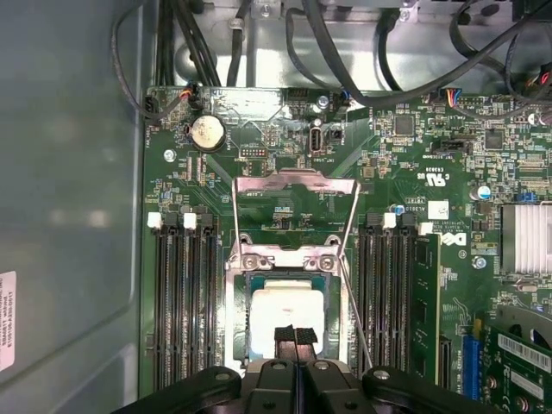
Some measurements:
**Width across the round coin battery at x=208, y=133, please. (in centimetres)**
2.3 cm

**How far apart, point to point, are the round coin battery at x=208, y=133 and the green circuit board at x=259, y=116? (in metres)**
0.034 m

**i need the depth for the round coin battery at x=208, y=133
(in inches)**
8.2 in

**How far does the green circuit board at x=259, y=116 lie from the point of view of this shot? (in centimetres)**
21.5 cm

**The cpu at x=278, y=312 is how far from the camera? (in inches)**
8.1 in

